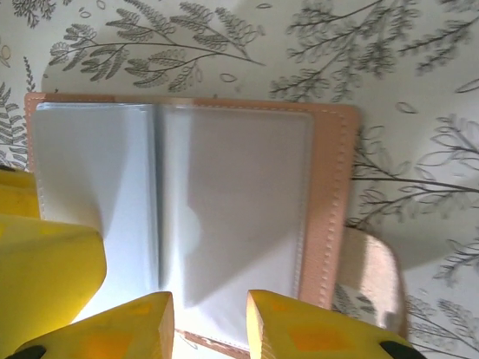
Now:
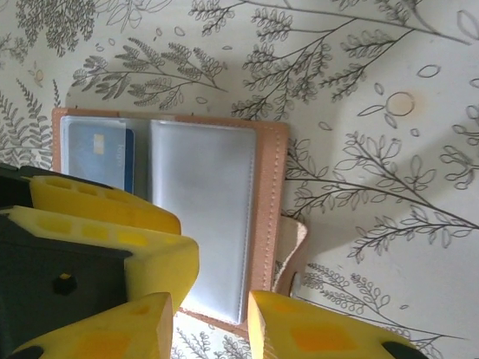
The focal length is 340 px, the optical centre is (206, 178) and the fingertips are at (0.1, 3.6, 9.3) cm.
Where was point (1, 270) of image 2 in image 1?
out of view
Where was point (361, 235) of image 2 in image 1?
[455, 250]
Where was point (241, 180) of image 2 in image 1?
[291, 182]
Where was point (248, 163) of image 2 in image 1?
[300, 158]
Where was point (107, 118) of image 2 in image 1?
[98, 104]
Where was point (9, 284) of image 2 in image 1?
out of view
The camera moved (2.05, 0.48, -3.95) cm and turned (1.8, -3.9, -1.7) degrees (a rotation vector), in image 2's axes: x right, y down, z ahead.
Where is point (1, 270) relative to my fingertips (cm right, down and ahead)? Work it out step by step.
In image 1: out of view, so can't triangulate
Depth by eye ≈ 8.0 cm
Right of the camera = (x − centre x) × depth / focal length = (1 − 206) × 8.0 / 340 = -4.8 cm
Down from the camera = (y − centre y) × depth / focal length = (270 − 178) × 8.0 / 340 = 2.2 cm
From the fingertips = (right, down, depth) − fingertips = (-4.8, 2.2, 8.0) − (0.1, 3.6, 9.3) = (-4.9, -1.4, -1.3) cm
Between the fingers? no
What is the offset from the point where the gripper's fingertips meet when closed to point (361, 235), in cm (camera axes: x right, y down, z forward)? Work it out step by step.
In image 1: (455, 250)
Lens distortion: small
With the camera's turn undone = (455, 250) rotated by (-1.8, 3.9, 1.7) degrees = (492, 274)
Shift in x = 492 − 361 = 131 px
Pixels from centre = 492 − 206 = 286 px
Depth = (focal length × move right − pixels from centre × move ahead) / shift = (340 × 2.05 − 286 × (-3.95)) / 131 = (697 − (-1129.7)) / 131 = 1826.7 / 131 = 13.9 cm
Right of the camera = (x − centre x) × depth / focal length = (361 − 206) × 13.9 / 340 = 6.3 cm
Down from the camera = (y − centre y) × depth / focal length = (235 − 178) × 13.9 / 340 = 2.3 cm
From the fingertips = (right, down, depth) − fingertips = (6.3, 2.3, 13.9) − (0.1, 3.6, 9.3) = (6.2, -1.3, 4.6) cm
Between the fingers? no
